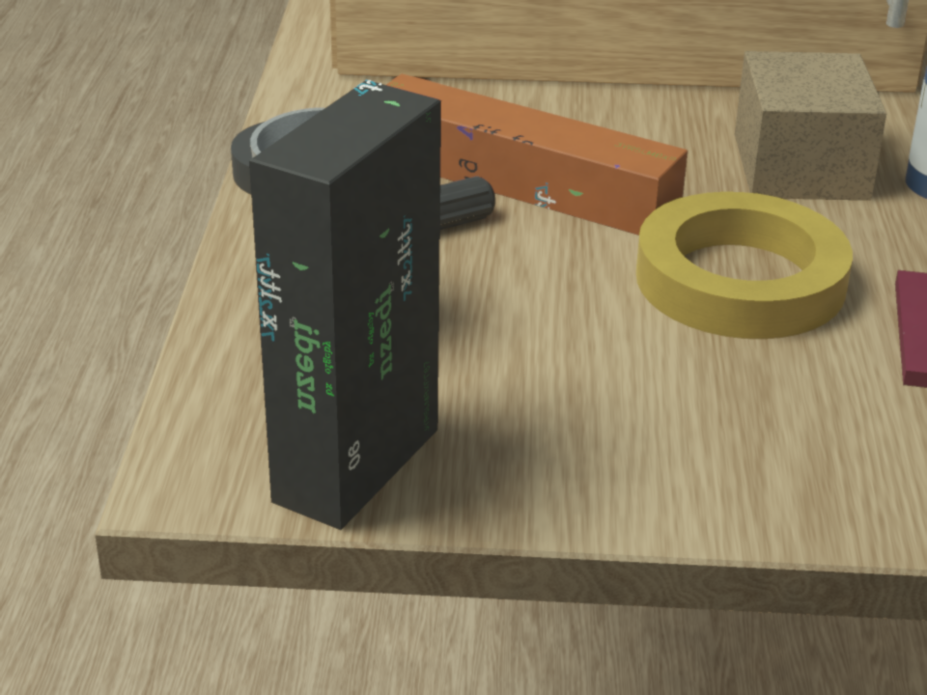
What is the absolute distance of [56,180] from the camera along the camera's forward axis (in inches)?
93.19

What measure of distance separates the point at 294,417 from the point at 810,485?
0.241 meters

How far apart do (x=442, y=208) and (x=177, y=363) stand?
18.7cm

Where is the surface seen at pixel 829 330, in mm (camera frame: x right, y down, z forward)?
(193, -9, 863)

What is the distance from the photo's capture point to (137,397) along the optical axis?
1936 mm

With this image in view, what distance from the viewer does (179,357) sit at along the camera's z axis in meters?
0.832

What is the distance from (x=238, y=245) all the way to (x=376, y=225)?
0.891 feet

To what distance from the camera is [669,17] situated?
3.522 ft

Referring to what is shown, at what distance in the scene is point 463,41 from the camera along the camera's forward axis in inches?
42.83

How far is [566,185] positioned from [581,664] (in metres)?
0.759

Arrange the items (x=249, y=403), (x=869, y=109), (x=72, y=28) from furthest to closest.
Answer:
(x=72, y=28) > (x=869, y=109) > (x=249, y=403)

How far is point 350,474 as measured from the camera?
0.715 m

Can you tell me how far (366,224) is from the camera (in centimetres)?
66.1

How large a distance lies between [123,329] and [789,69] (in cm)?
124.0

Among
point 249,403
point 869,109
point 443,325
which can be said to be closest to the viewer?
point 249,403

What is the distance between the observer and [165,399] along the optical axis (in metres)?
0.803

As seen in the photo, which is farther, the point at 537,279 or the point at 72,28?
the point at 72,28

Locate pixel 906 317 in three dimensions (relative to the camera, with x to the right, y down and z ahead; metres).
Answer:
(0.232, -0.016, 0.858)

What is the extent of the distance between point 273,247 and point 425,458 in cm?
15.6

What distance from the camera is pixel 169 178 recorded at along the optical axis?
7.800ft

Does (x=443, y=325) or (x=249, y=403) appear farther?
(x=443, y=325)

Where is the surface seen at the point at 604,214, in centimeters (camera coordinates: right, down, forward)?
(8.2, -7.7, 94.4)
